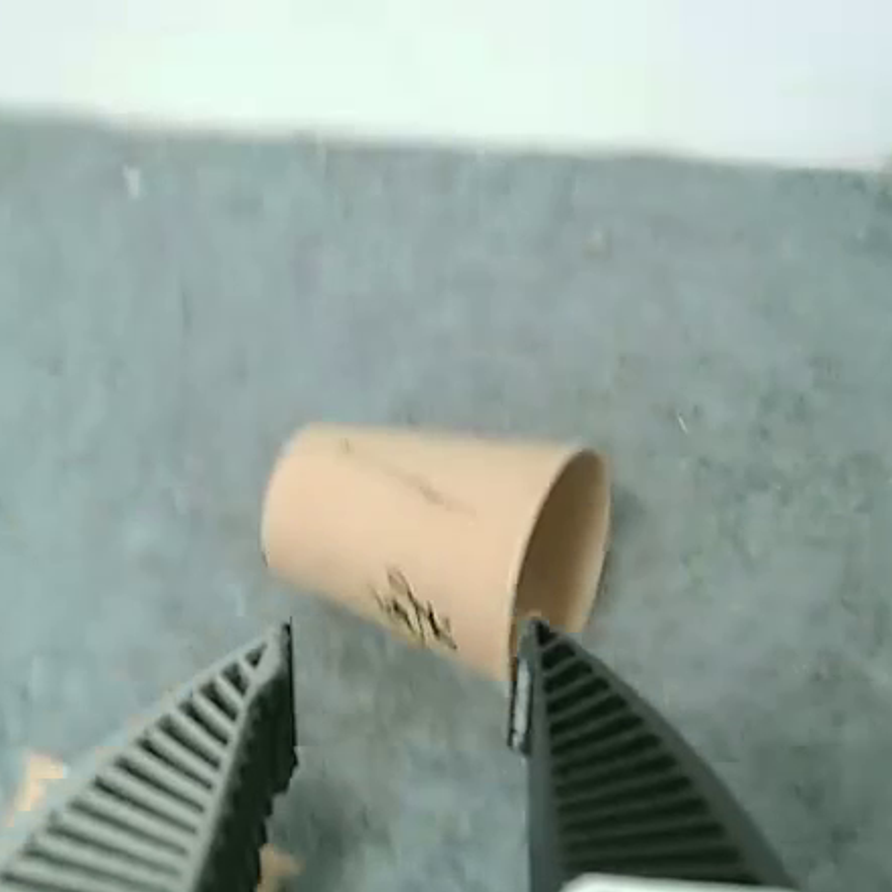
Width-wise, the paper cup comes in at 2.3 inches.
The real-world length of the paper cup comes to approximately 4.0 inches.
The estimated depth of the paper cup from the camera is 9.3 inches.
